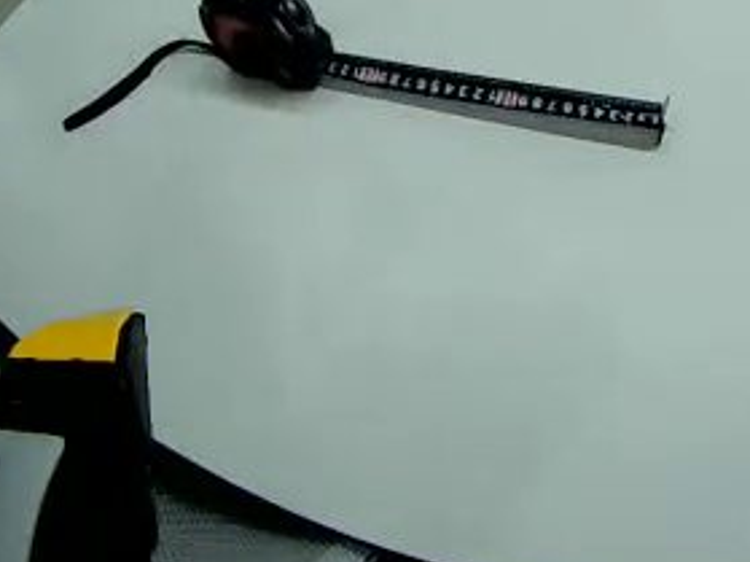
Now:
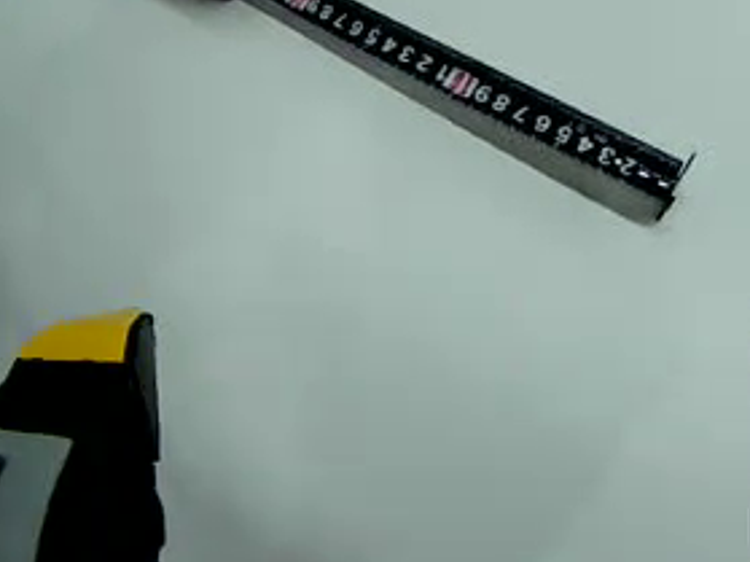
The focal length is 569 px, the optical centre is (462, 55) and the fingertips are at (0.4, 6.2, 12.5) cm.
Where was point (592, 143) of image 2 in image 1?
[603, 110]
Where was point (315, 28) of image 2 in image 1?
[388, 91]
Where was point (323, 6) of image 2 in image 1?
[391, 75]
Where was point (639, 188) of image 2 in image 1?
[641, 127]
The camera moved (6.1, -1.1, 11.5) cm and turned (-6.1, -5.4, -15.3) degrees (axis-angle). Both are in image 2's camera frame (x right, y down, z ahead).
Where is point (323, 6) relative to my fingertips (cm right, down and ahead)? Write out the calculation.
Same point in image 1: (391, 75)
Lens distortion: small
With the camera's turn undone = (391, 75) rotated by (6.1, 5.4, 15.3) degrees = (450, 3)
Disparity in x = 450 − 323 = 127 px
Pixels from centre = 450 − 462 = -12 px
Depth = (focal length × move right − pixels from centre × move ahead) ÷ disparity = (569 × 6.1 − (-12) × 11.5) ÷ 127 = (3470.9 − (-138)) ÷ 127 = 3608.9 ÷ 127 = 28.4 cm
Right of the camera ≈ -7.1 cm
Down from the camera ≈ -2.5 cm
Offset = (right, down, depth) − fingertips = (-7.1, -2.5, 28.4) − (0.4, 6.2, 12.5) = (-7.5, -8.7, 15.9) cm
Between the fingers? no
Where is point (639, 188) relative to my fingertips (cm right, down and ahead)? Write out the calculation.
Same point in image 1: (641, 127)
Lens distortion: small
With the camera's turn undone = (641, 127) rotated by (6.1, 5.4, 15.3) degrees = (680, 121)
Disparity in y = 121 − 188 = -67 px
Pixels from centre = 121 − 55 = 66 px
Depth = (focal length × move down − pixels from centre × move ahead) ÷ disparity = (569 × (-1.1) − 66 × 11.5) ÷ (-67) = (-625.9 − 759) ÷ (-67) = -1384.9 ÷ (-67) = 20.7 cm
Right of the camera ≈ 6.8 cm
Down from the camera ≈ 5.1 cm
Offset = (right, down, depth) − fingertips = (6.8, 5.1, 20.7) − (0.4, 6.2, 12.5) = (6.4, -1.1, 8.2) cm
Between the fingers? no
